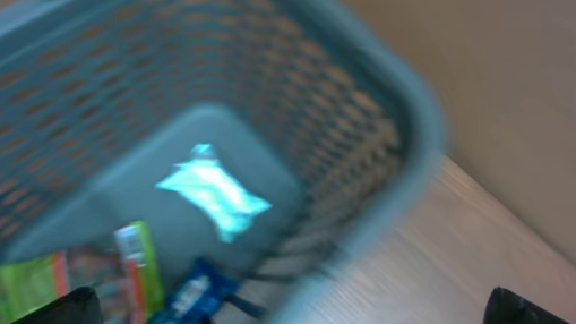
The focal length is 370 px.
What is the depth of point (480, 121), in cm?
55.4
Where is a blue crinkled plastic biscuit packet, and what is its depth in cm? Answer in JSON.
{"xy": [200, 179], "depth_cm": 49.6}
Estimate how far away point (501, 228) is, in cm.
60.2
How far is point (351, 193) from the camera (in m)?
0.38
